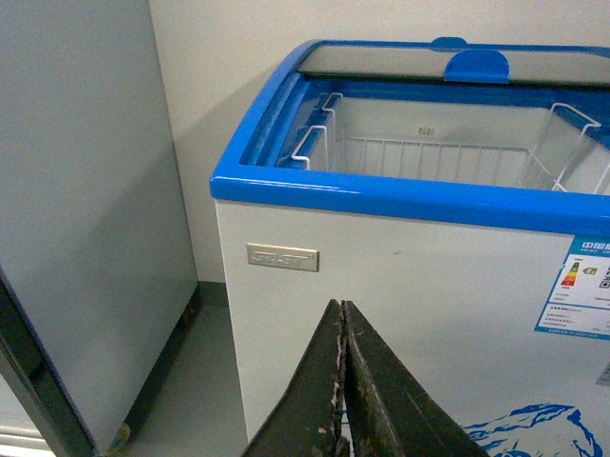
the spot at (281, 427) vs the spot at (579, 427) farther - the spot at (579, 427)
the spot at (230, 287) camera range - 16 inches
est. distance the spot at (353, 406) to the spot at (281, 427) - 1 inch
extra depth of the spot at (598, 150) over the spot at (379, 234) - 9 inches
straight-line distance the spot at (598, 150) to the spot at (379, 234) - 17 inches
the spot at (27, 323) depth value - 22 inches
measured distance the spot at (27, 323) to the spot at (579, 427) - 29 inches
